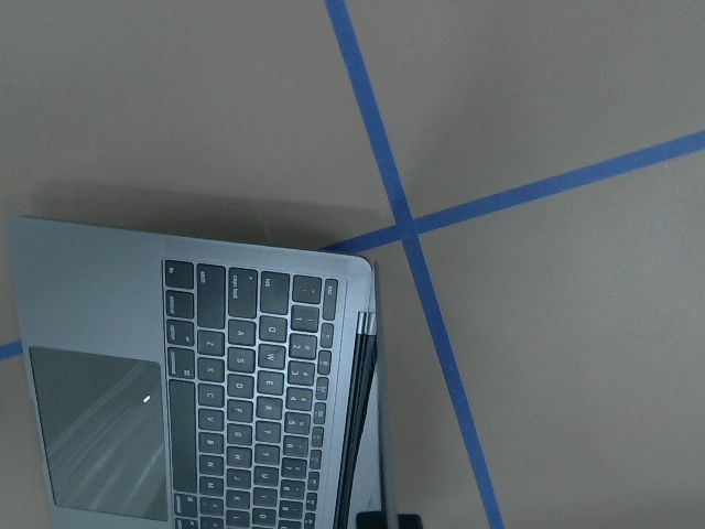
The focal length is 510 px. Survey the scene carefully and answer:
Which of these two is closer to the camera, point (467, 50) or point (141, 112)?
point (467, 50)

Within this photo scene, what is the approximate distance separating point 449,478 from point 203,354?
7.89 inches

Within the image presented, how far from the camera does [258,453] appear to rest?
0.290 meters

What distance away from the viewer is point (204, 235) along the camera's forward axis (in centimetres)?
31.4

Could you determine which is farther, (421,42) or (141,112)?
(141,112)

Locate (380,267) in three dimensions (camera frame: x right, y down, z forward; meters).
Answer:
(0.017, 0.000, 0.313)

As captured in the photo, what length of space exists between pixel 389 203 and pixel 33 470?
1.088ft

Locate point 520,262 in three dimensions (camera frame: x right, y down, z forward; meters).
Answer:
(0.101, -0.002, 0.306)

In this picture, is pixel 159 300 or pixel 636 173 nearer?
pixel 159 300

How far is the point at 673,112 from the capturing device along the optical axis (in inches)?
10.79

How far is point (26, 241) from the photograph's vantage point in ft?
0.860

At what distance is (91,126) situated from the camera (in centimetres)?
29.7

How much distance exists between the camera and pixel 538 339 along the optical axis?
0.322m

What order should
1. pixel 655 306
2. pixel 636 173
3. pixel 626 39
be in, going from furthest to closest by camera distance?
pixel 655 306 → pixel 636 173 → pixel 626 39

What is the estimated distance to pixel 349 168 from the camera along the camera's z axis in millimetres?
295

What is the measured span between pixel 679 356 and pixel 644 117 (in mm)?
151

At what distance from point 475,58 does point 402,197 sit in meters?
0.083

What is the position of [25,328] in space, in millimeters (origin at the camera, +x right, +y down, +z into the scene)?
(-178, 34, 277)

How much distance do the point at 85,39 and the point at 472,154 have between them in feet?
0.735

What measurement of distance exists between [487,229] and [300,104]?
0.130 metres

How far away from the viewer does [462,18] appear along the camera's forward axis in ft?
0.873

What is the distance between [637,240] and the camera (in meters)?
0.298

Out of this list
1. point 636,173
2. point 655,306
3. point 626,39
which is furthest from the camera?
point 655,306
